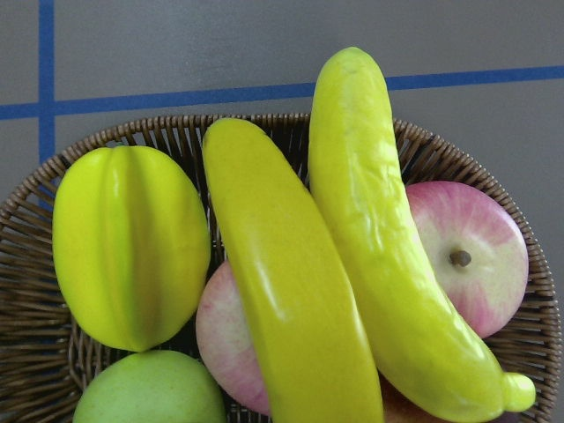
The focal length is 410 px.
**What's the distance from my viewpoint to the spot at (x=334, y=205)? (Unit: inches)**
7 in

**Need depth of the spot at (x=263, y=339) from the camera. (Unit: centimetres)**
14 cm

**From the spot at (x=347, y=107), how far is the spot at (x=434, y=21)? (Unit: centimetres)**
17 cm

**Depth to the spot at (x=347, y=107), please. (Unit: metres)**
0.18 m

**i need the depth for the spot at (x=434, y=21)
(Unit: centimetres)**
30 cm

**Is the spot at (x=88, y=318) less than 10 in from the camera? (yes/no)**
Yes

